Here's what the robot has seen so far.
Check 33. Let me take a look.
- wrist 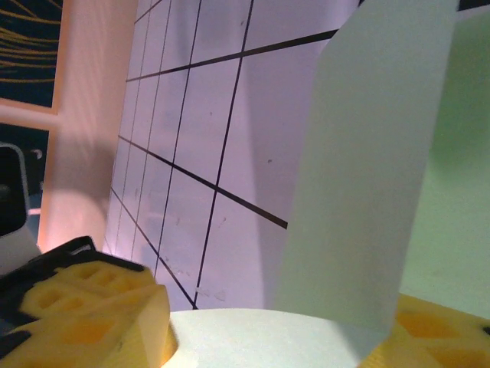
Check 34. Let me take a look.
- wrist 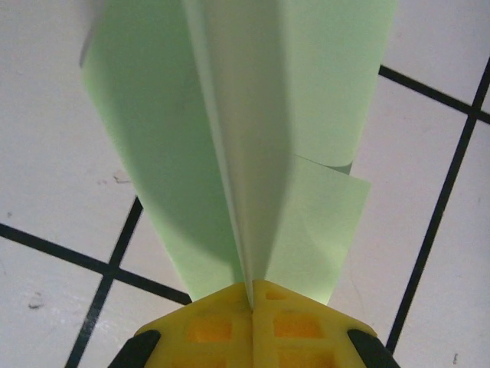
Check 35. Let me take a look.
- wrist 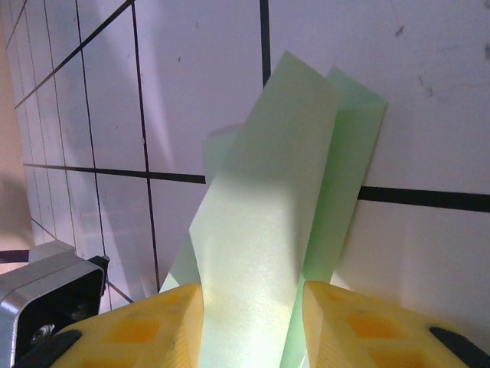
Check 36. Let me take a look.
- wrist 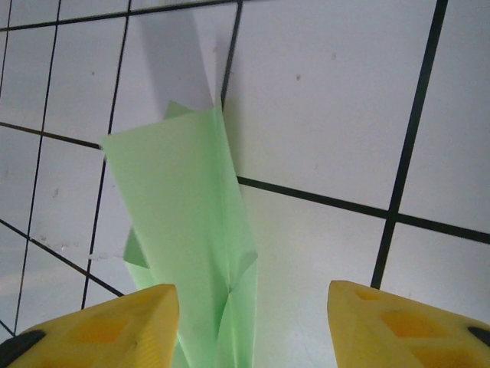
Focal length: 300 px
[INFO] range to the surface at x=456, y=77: 11.7 cm.
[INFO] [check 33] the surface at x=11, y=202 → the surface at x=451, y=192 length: 18.8 cm.
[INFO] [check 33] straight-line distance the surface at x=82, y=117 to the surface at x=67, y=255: 53.4 cm.
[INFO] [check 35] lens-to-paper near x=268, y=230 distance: 8.6 cm.
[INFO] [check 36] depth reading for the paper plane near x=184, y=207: 14.0 cm.
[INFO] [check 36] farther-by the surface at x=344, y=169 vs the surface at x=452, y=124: 2.1 cm.
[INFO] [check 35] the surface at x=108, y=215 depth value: 24.4 cm.
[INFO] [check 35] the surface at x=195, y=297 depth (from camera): 8.4 cm.
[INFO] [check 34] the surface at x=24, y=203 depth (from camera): 9.7 cm.
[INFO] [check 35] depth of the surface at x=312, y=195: 8.3 cm.
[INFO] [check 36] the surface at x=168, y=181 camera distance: 13.4 cm.
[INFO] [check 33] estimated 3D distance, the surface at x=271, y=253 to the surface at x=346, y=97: 9.3 cm.
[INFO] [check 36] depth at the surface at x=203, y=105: 18.1 cm.
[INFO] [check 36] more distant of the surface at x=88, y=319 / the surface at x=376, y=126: The surface at x=376, y=126.
